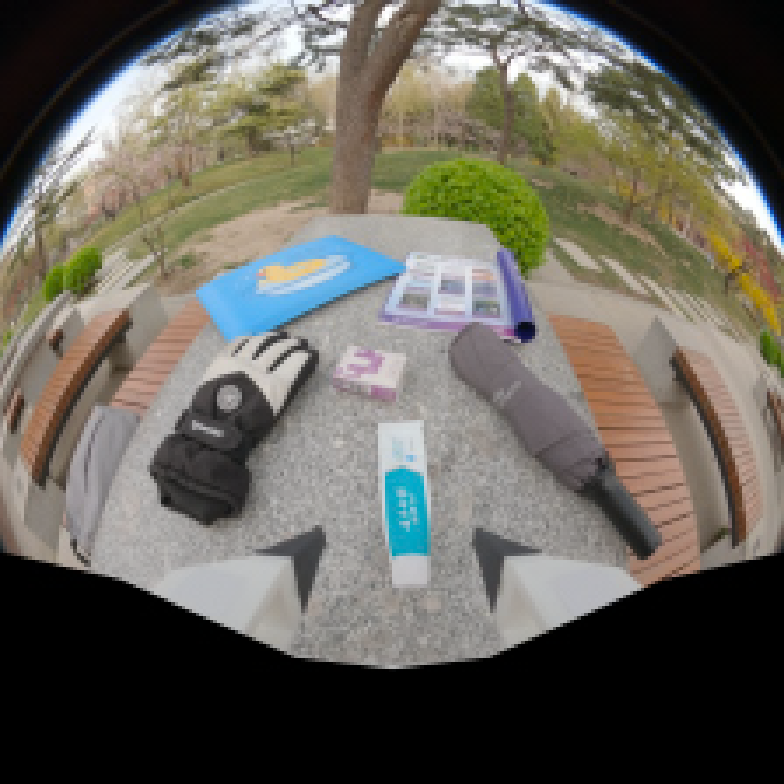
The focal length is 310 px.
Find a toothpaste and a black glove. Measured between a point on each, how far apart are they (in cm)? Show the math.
Toothpaste: at (400, 446), depth ≈ 29.0 cm
Black glove: at (201, 470), depth ≈ 22.3 cm
Gap across the image ≈ 17.5 cm
Depth gap = 29.0 - 22.3 = 6.7 cm
Distance = √(gap across the image² + depth gap²) = √(17.5² + 6.7²) = 18.7 cm
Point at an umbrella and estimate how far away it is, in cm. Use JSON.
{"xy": [540, 418], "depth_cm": 26.6}
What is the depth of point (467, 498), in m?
0.258
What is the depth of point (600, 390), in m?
0.853
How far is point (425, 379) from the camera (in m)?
0.360
